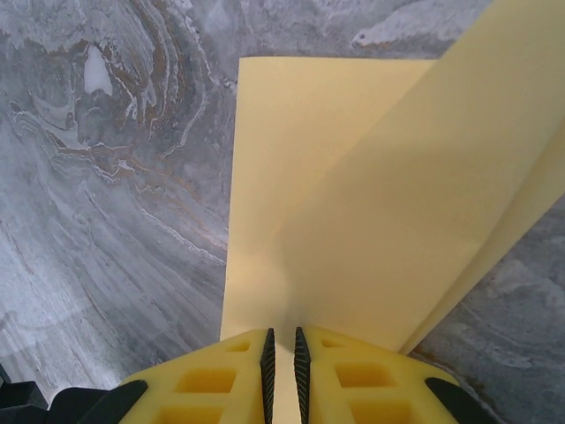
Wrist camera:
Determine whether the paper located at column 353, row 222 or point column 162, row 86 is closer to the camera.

the paper located at column 353, row 222

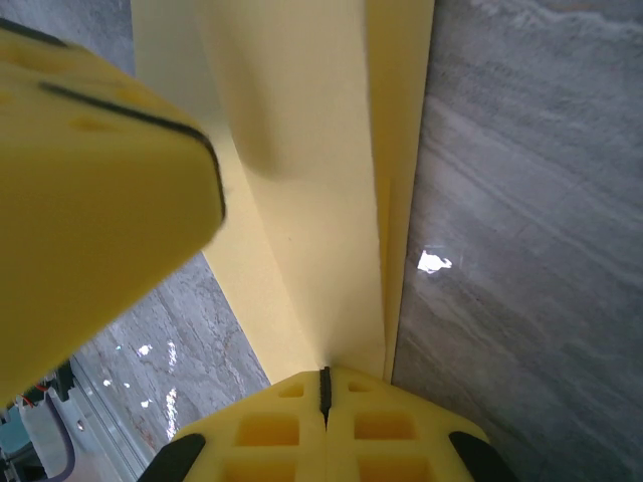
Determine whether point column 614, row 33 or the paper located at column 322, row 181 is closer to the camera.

point column 614, row 33

